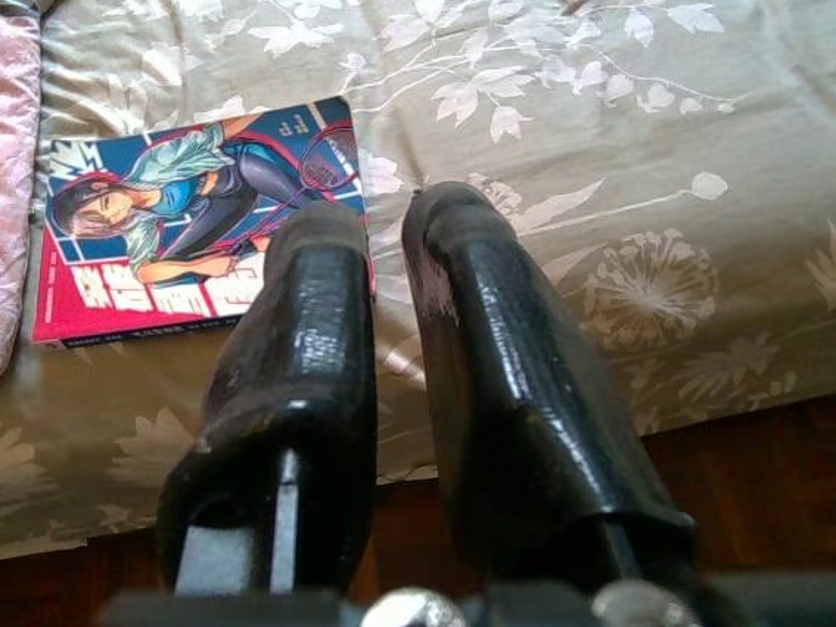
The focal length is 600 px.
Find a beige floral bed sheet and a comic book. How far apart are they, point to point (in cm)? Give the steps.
Beige floral bed sheet: at (645, 104), depth ≈ 40.4 cm
Comic book: at (164, 219), depth ≈ 37.4 cm
Difference across the image ≈ 32.7 cm
Depth difference = 40.4 - 37.4 = 3.0 cm
Distance = sqrt(difference across the image^2 + depth difference^2) = sqrt(32.7^2 + 3.0^2) = 32.8 cm
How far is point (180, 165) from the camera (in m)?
0.391
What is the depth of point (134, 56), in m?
0.451
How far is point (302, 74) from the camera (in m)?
0.436
